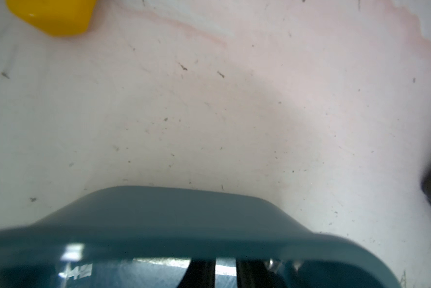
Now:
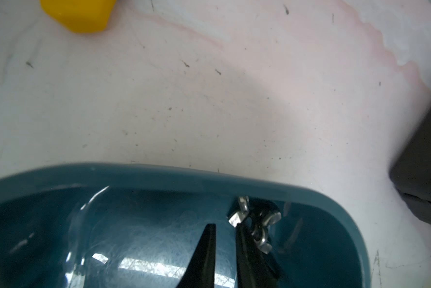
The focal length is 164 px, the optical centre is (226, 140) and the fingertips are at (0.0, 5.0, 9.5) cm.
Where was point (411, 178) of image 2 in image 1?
out of view
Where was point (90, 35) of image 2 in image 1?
[72, 38]
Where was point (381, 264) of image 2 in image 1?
[408, 286]
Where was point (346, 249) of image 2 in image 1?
out of view
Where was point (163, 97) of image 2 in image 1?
[158, 107]
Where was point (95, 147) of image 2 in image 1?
[83, 165]
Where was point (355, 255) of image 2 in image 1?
out of view
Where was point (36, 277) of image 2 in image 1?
out of view
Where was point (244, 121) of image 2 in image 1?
[251, 130]
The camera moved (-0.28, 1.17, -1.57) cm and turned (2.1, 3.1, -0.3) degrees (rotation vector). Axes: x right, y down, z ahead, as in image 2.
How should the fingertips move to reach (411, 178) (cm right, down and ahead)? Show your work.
Match in image 1: out of view, so can't triangulate
Depth by eye ≈ 15.5 cm
Right of the camera ≈ 17.6 cm
Down from the camera ≈ 3.4 cm
From the fingertips = (right, down, depth) - fingertips = (17.6, 3.4, 15.5) - (0.0, 5.0, 9.5) = (17.6, -1.6, 6.0) cm
Between the fingers? no
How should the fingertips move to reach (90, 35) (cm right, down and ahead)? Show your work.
Match in image 1: (72, 38)
Lens distortion: small
With the camera's turn undone = (72, 38) rotated by (-2.1, -3.1, 0.3) degrees = (59, 40)
Shift in x = 59 - 90 = -31 px
Pixels from centre = 59 - 226 = -167 px
Depth = (focal length × move right - pixels from centre × move ahead) / shift = (164 × (-0.28) - (-167) × (-1.57)) / (-31) = (-45.92 - 262.19) / (-31) = -308.11 / (-31) = 9.9 cm
Right of the camera ≈ -8.2 cm
Down from the camera ≈ -6.0 cm
From the fingertips = (right, down, depth) - fingertips = (-8.2, -6.0, 9.9) - (0.0, 5.0, 9.5) = (-8.2, -11.0, 0.4) cm
Between the fingers? no
